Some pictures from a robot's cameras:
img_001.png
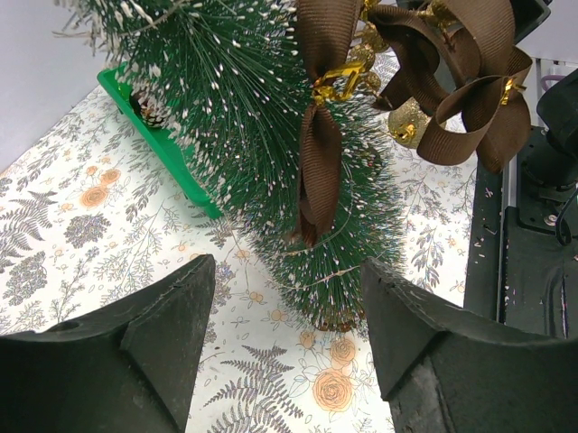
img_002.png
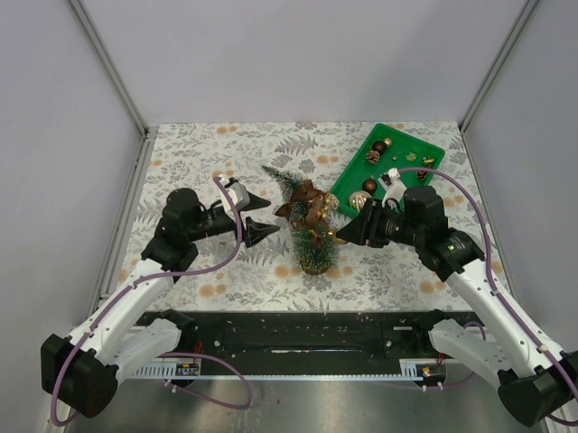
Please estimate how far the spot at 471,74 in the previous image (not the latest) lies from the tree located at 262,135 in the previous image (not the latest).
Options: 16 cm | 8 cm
8 cm

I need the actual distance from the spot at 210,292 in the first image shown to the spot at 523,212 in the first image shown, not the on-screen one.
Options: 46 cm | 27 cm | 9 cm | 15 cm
46 cm

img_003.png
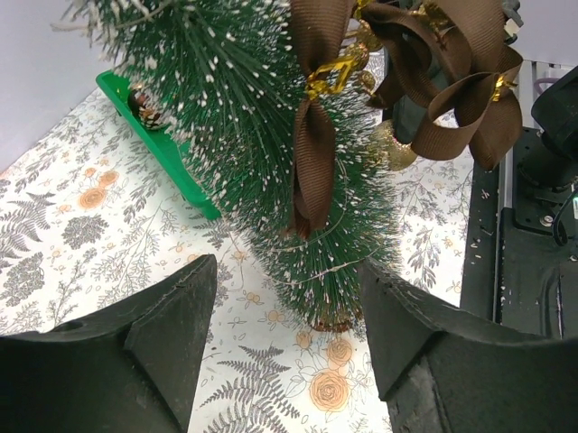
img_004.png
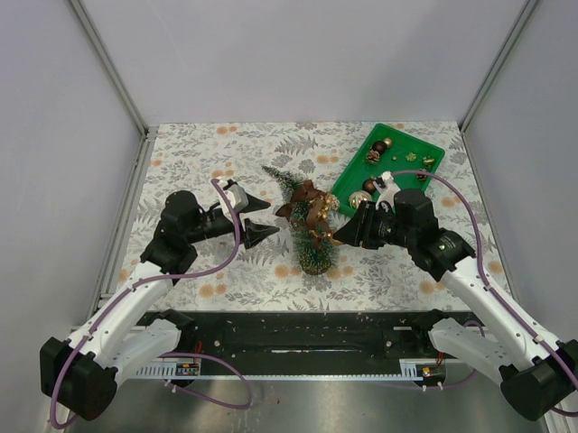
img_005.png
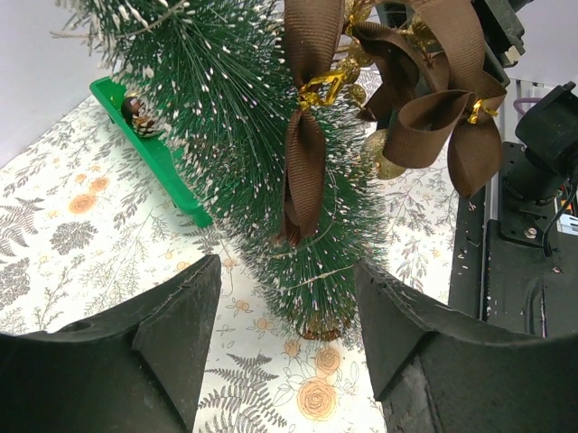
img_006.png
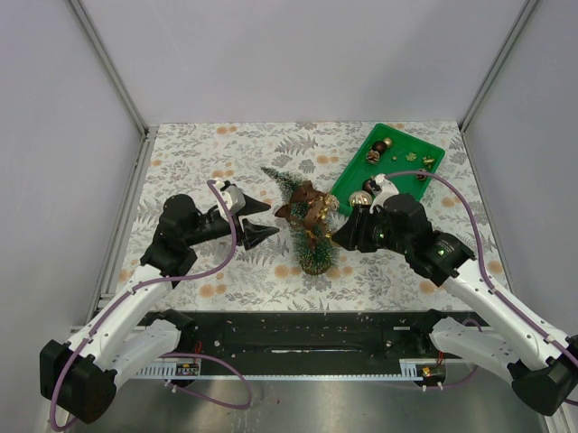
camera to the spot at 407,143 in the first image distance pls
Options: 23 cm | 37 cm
23 cm

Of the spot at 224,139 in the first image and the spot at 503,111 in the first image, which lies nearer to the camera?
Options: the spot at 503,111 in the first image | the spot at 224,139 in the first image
the spot at 224,139 in the first image

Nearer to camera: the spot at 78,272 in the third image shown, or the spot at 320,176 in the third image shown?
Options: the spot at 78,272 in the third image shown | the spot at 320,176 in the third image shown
the spot at 320,176 in the third image shown

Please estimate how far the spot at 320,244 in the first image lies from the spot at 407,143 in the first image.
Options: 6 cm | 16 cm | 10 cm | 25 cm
10 cm

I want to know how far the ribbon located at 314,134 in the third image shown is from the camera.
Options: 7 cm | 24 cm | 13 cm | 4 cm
13 cm

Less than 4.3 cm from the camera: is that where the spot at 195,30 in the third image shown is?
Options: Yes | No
No

